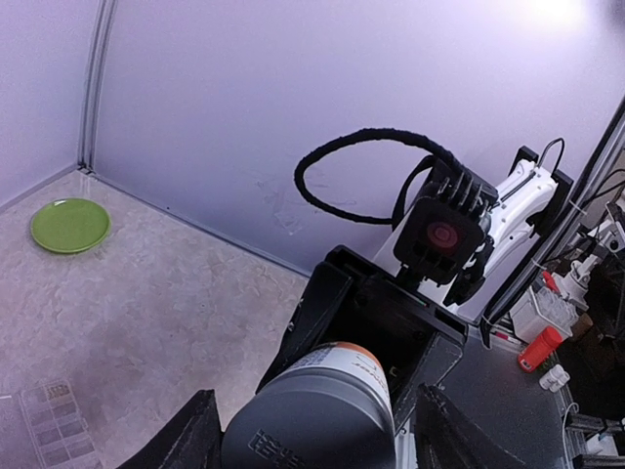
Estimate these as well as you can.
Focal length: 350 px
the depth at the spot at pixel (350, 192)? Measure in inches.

25.5 inches

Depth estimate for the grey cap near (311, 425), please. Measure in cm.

8.5 centimeters

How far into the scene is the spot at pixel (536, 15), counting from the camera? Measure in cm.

41.7 centimeters

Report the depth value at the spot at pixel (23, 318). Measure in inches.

13.6 inches

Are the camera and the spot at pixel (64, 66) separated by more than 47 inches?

no

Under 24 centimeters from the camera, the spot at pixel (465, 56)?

no

